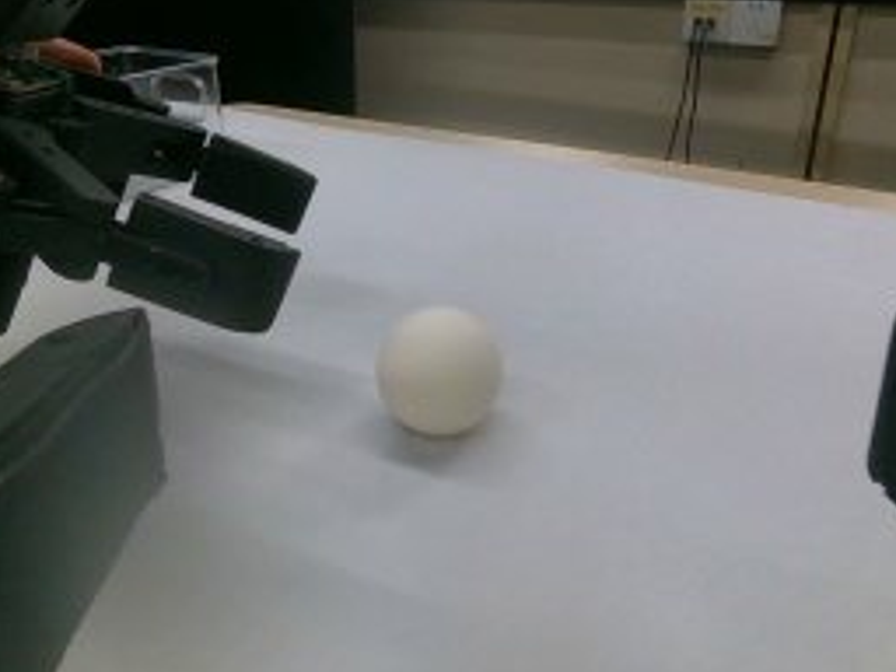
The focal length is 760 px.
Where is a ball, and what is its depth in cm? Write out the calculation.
Pixel: (439, 372)
Endpoints: (439, 306), (439, 435)
Size in the image = 435 - 306 = 129 px
True size ≈ 4.0 cm
Distance = focal length · true size / size in the image = 760 · 4.0 / 129 = 23.6 cm
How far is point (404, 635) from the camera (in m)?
0.178
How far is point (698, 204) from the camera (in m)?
0.426
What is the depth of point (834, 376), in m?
0.270
